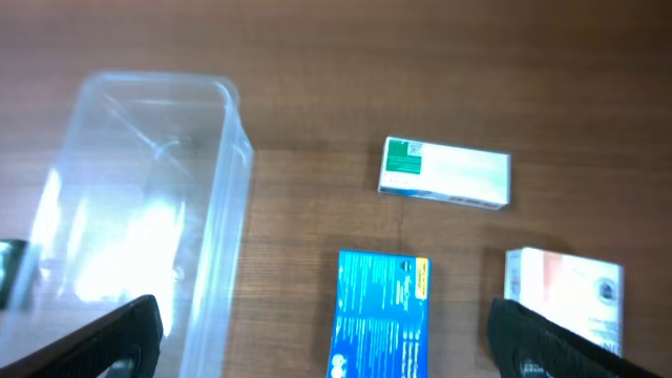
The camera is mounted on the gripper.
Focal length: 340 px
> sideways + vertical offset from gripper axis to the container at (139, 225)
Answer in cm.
Shift 20.1 cm left and 10.8 cm down.
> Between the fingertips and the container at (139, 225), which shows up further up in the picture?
The container at (139, 225) is further up in the picture.
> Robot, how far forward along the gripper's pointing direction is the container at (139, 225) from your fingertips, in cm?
Something like 22.7 cm.
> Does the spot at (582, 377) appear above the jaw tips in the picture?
No.
